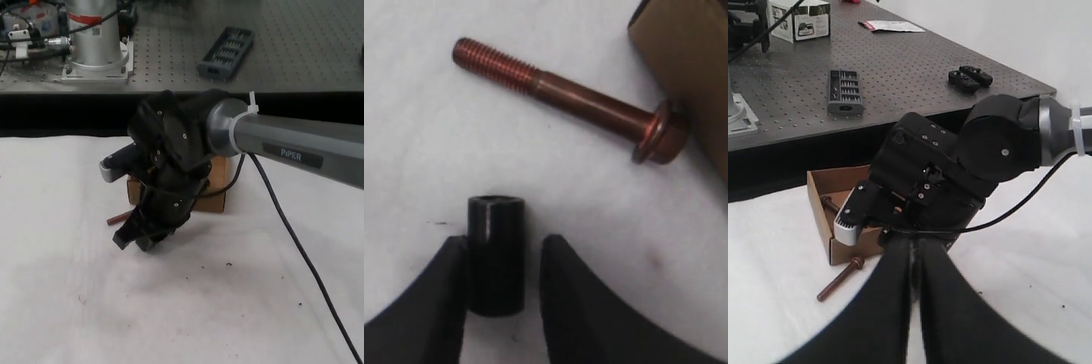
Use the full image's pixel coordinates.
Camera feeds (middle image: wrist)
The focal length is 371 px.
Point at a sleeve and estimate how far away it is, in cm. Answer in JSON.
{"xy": [497, 258], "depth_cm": 10.3}
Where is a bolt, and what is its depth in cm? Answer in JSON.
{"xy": [578, 102], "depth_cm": 10.8}
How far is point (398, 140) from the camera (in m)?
0.124
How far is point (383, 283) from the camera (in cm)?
12.6
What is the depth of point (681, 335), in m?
0.122
